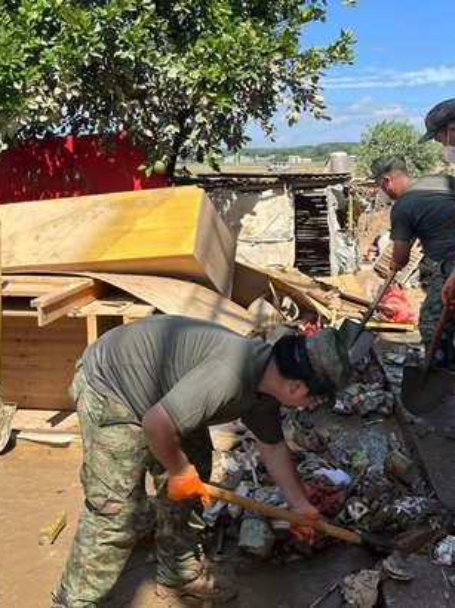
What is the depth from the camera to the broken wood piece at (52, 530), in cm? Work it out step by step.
Edges: (63, 511), (40, 545)
Actual size across the line of sight ≈ 25.1 cm
Apparent size = √((63 − 40)² + (545 − 511)²) = 41 px
Focal length ≈ 700 px
Distance from the camera = focal length × actual size / apparent size = 700 × 25.1 / 41 = 428.5 cm
